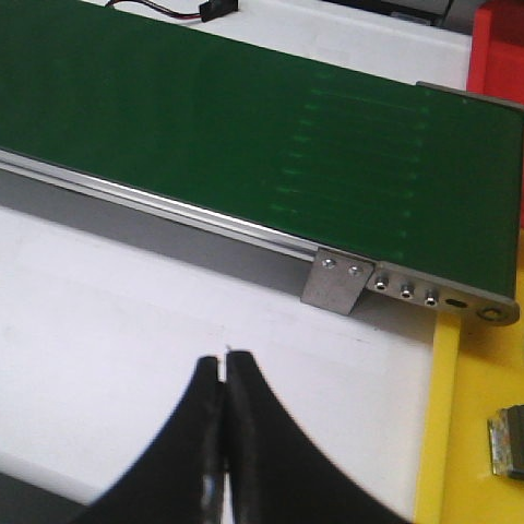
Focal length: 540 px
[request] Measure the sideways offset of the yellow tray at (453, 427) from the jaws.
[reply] right by 13.6 cm
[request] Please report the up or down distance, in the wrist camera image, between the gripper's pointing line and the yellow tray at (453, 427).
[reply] down by 14.4 cm
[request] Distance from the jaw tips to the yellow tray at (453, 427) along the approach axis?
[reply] 17.1 cm
